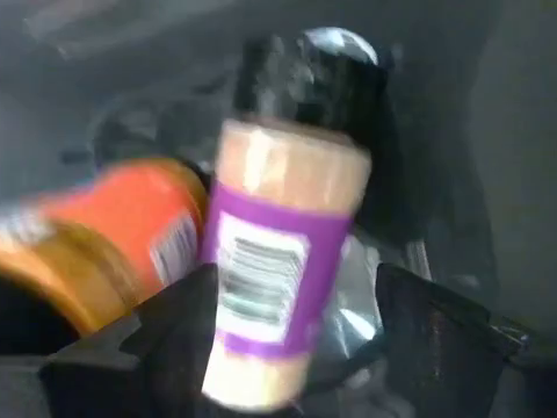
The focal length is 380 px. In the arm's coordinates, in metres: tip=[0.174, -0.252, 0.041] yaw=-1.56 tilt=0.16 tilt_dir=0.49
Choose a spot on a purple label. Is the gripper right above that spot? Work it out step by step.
Purple label: pixel (273, 244)
Going straight down, the gripper lands at: (299, 277)
Error right in the picture ≈ -0.007 m
Error up in the picture ≈ 0.013 m
Picture right, in the arm's axes = (cos(yaw), sin(yaw)) = (cos(-1.56), sin(-1.56)) = (0.011, -1.000)
Picture up, in the arm's axes = (-sin(yaw), cos(yaw)) = (1.000, 0.011)
Move = error right · picture right + error up · picture up = -0.007 · (0.011, -1.000) + 0.013 · (1.000, 0.011) = (0.013, 0.007) m
New position = tip + move = (0.174, -0.252) + (0.013, 0.007) = (0.187, -0.245) m
Length of the move = √(0.013² + 0.007²) = 0.015 m
Lined up (within 0.02 m)? 0.015 < 0.02, so yes
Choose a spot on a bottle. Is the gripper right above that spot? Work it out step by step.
Bottle: pixel (277, 221)
Going straight down, the gripper lands at: (299, 277)
Error right in the picture ≈ -0.006 m
Error up in the picture ≈ 0.019 m
Picture right, in the arm's axes = (cos(yaw), sin(yaw)) = (cos(-1.56), sin(-1.56)) = (0.011, -1.000)
Picture up, in the arm's axes = (-sin(yaw), cos(yaw)) = (1.000, 0.011)
Move = error right · picture right + error up · picture up = -0.006 · (0.011, -1.000) + 0.019 · (1.000, 0.011) = (0.019, 0.006) m
New position = tip + move = (0.174, -0.252) + (0.019, 0.006) = (0.193, -0.246) m
Length of the move = √(0.019² + 0.006²) = 0.01992 m
Lined up (within 0.02 m)? 0.01992 < 0.02, so yes
